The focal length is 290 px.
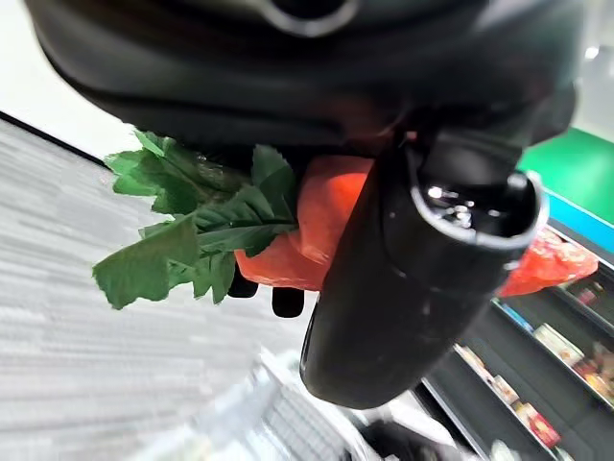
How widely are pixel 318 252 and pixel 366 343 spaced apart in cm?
3.1

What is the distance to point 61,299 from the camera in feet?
2.875

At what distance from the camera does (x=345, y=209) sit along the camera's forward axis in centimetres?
8.2

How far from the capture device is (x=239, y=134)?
2.49 inches

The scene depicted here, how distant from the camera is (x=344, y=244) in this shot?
2.86 inches

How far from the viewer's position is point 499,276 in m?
0.055

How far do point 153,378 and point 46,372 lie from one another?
0.264 metres

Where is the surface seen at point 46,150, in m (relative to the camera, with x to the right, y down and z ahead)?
(-1.295, -0.435, 1.359)

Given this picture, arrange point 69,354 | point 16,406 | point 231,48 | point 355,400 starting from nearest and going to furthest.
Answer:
1. point 231,48
2. point 355,400
3. point 16,406
4. point 69,354

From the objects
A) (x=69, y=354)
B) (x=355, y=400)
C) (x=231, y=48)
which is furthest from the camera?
(x=69, y=354)

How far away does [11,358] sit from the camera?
67.5cm

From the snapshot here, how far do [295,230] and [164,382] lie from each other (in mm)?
1039

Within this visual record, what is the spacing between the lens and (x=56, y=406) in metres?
0.672

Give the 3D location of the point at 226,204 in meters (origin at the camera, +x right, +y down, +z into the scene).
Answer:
(-0.030, -0.012, 0.091)

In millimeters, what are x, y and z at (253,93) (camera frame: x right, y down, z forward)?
(-12, -27, 53)

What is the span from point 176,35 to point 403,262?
0.056 metres

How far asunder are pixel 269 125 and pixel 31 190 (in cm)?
154.4

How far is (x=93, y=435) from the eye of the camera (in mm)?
682

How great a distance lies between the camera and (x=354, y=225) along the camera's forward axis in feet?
0.229

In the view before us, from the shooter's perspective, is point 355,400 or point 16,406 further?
point 16,406

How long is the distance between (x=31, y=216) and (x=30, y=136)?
625 mm

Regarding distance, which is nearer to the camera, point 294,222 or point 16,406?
point 294,222
